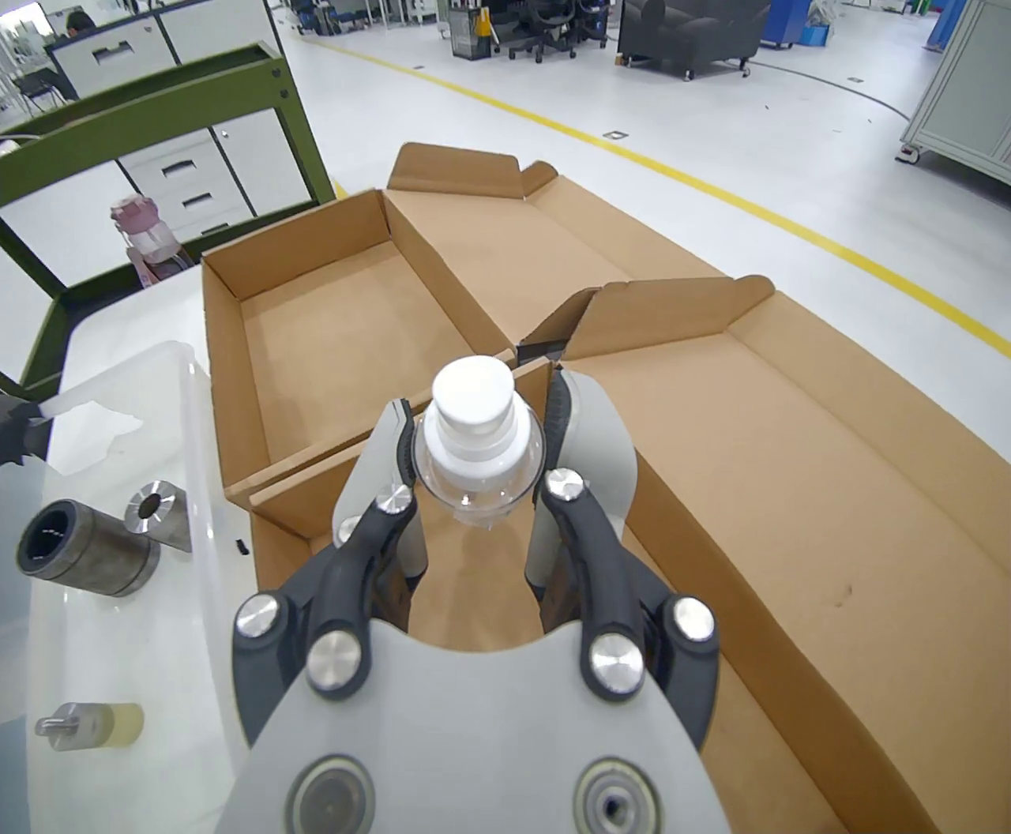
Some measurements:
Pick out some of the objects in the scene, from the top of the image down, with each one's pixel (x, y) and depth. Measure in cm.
- black office chair: [543, 24]; 305.8 cm
- white drawer cabinet: [199, 31]; 126.4 cm
- black sofa: [690, 35]; 240.8 cm
- white drawer cabinet: [256, 146]; 157.5 cm
- white drawer cabinet: [182, 163]; 146.5 cm
- pink water bottle: [153, 249]; 70.1 cm
- open cardboard box: [317, 318]; 41.2 cm
- silver metal ring: [158, 511]; 24.4 cm
- open cardboard box: [474, 594]; 24.0 cm

